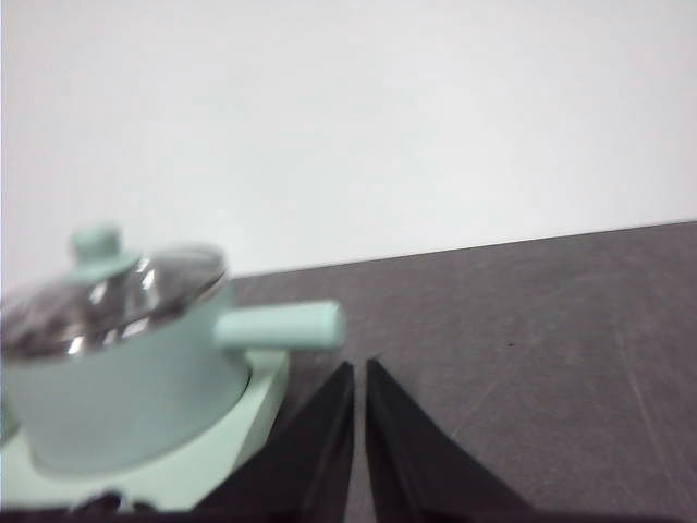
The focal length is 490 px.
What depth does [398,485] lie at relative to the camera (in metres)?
0.077

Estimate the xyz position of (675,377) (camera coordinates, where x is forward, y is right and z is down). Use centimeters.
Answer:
(38.1, 24.6, 9.1)

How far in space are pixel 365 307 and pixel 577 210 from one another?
0.354m

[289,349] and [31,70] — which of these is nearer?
[289,349]

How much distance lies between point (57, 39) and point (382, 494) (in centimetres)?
81.9

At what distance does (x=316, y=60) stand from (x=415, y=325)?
0.391 m

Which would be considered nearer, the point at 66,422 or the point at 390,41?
the point at 66,422

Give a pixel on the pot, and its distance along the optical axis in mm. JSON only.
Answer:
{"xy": [121, 376], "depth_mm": 287}

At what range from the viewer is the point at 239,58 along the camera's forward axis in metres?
0.682

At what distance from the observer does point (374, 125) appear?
69.8 cm

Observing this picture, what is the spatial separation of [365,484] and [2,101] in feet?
2.536

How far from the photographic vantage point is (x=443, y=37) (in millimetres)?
652

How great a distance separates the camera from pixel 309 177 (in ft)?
2.402

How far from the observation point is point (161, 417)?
303mm

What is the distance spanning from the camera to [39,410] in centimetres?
29.0

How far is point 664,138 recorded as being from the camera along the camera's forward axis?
672 mm

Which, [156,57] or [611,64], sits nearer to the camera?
[611,64]

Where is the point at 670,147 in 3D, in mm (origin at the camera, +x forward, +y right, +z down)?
(674, 428, -154)
